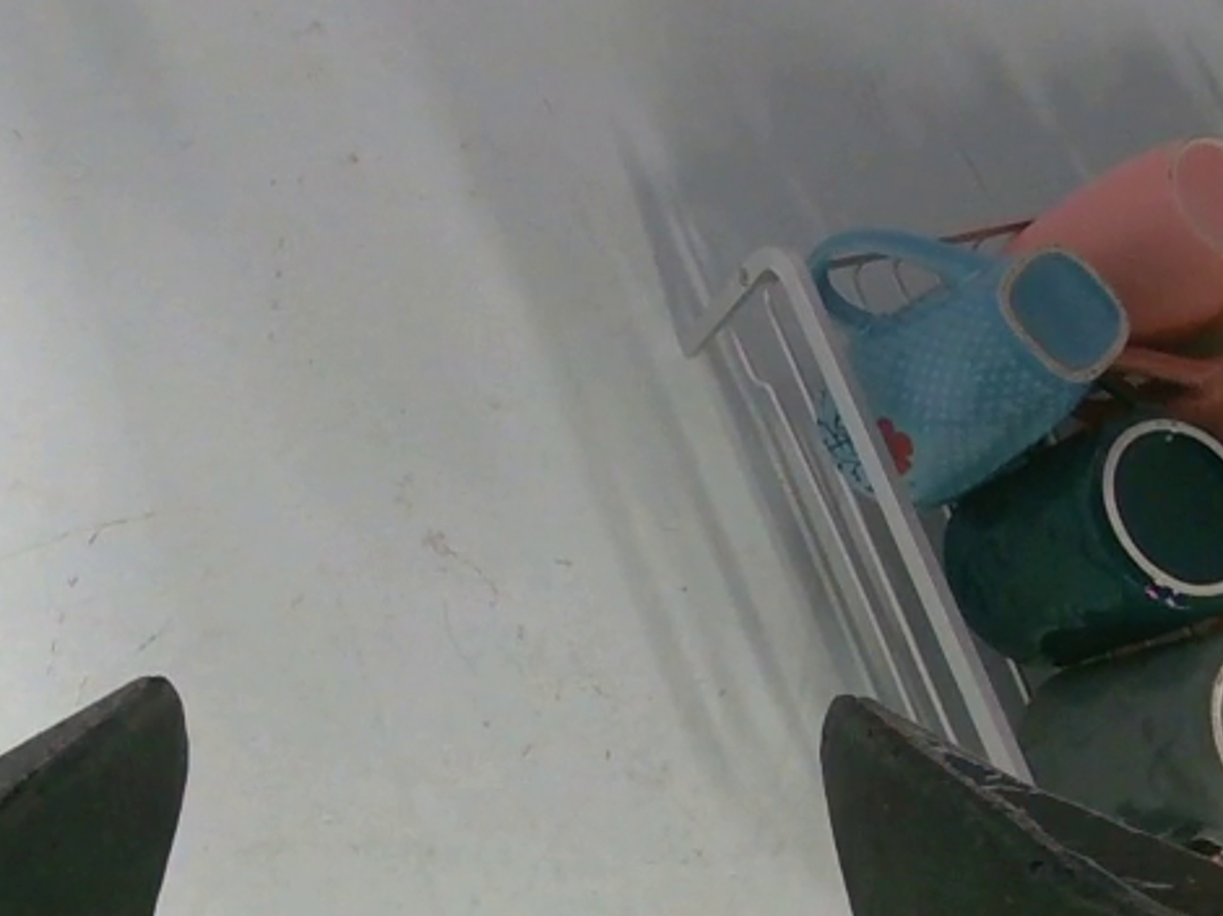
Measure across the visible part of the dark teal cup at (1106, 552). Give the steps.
Physical size ~ 8.0 cm
Edges: (1070, 441), (1136, 641)
Size in pixels = sqrt((1136 - 1070)**2 + (641 - 441)**2) = 211 px
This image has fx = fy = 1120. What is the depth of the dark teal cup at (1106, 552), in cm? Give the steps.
Distance = focal length * physical size / size in pixels = 1120 * 8.0 / 211 = 42.5 cm
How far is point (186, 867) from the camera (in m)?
0.417
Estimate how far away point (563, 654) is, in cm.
47.4
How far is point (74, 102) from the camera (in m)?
0.490
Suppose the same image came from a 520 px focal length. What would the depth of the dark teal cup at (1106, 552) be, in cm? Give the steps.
Distance = focal length * physical size / size in pixels = 520 * 8.0 / 211 = 19.7 cm
